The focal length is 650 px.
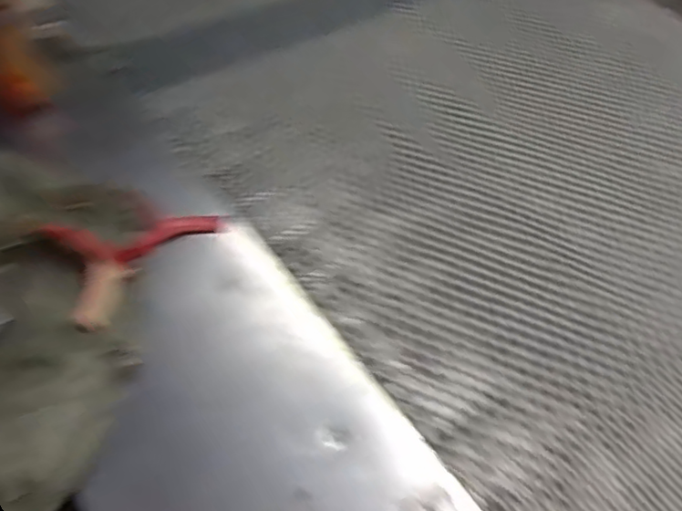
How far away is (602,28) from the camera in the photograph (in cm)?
108.6

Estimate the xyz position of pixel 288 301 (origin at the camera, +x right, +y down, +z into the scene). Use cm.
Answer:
(-5.0, 4.4, 61.2)

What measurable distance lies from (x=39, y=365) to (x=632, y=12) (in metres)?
1.025

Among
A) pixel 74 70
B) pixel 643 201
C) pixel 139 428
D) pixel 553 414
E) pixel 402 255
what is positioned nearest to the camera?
pixel 139 428

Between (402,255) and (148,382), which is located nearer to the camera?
(148,382)

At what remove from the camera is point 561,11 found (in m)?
1.108

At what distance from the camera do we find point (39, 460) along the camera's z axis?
490 millimetres

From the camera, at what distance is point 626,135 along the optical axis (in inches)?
31.63

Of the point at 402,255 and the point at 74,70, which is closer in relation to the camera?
the point at 402,255

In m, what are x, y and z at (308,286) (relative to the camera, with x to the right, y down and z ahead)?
(-0.032, 0.031, 0.648)

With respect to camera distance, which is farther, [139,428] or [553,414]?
[553,414]

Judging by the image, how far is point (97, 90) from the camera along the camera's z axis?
0.825m

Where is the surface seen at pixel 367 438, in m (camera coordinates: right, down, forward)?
(0.022, 0.148, 0.523)

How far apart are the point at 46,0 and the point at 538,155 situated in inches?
28.34

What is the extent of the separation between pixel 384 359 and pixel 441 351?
55mm

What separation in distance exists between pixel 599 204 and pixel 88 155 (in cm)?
60.6

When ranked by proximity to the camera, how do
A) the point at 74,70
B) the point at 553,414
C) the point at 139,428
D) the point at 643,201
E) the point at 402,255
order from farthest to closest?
the point at 74,70 → the point at 643,201 → the point at 402,255 → the point at 553,414 → the point at 139,428

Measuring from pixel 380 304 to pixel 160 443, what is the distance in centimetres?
24.5

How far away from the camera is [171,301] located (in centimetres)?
58.7

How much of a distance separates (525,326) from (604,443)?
0.126 meters

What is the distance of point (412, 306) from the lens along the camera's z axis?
635 mm

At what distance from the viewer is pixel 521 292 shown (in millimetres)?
651

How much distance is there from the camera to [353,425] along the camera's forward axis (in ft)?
1.734
